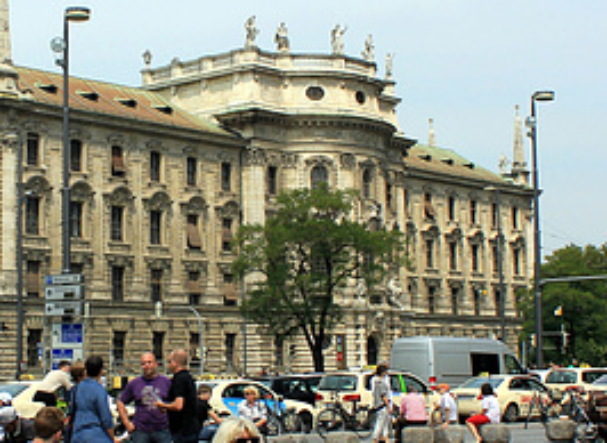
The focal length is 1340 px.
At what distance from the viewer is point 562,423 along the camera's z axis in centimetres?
3135

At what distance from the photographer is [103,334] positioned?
78.0 m

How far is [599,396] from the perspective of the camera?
31.9 meters

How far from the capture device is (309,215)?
76284 millimetres

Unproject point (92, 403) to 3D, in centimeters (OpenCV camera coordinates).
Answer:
(-224, 194, 1409)

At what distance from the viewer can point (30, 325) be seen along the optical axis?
242 ft

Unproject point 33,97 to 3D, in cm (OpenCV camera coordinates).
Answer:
(-1536, -710, 7506)

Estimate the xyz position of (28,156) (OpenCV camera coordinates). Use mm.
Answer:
(-15499, -3687, 74454)

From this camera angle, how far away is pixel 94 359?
14.3 meters

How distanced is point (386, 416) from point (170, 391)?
15.9m

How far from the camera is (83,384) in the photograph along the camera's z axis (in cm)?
1403

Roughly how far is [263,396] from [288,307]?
3985 cm

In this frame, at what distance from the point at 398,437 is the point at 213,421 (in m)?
6.49

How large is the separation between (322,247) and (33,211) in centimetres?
1655

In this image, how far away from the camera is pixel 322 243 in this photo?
249 feet

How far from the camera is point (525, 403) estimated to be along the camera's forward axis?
44295 millimetres
